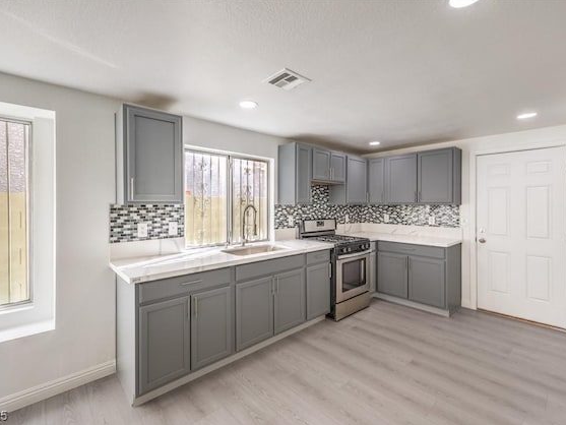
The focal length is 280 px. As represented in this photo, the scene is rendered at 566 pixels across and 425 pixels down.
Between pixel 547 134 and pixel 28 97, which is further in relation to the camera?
pixel 547 134

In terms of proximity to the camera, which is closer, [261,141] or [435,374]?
[435,374]

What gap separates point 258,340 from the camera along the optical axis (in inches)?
102

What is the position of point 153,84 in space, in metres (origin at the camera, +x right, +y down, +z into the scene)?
(-0.95, -0.93, 2.01)

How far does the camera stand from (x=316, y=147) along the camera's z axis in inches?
144

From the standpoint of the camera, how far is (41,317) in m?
2.10

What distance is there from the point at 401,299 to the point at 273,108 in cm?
303

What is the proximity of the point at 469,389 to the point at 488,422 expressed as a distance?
0.33m

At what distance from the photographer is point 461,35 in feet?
4.84

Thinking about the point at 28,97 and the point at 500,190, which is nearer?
the point at 28,97

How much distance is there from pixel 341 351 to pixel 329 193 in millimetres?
2325

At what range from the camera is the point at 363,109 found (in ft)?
8.53

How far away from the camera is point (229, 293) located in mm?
2345

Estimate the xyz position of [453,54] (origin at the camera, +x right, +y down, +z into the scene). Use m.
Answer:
(0.99, -0.92, 1.66)

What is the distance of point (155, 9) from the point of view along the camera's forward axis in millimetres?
1238

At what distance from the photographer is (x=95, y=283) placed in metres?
2.17

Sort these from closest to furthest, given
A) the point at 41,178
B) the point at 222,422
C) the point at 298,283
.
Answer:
1. the point at 222,422
2. the point at 41,178
3. the point at 298,283

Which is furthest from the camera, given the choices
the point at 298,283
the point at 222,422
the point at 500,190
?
the point at 500,190

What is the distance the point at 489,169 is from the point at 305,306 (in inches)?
114

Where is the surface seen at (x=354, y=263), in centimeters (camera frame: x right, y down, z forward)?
(90, 66, 361)

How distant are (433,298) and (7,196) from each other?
4334mm

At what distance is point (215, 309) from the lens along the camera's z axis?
2.26m

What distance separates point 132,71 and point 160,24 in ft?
1.97
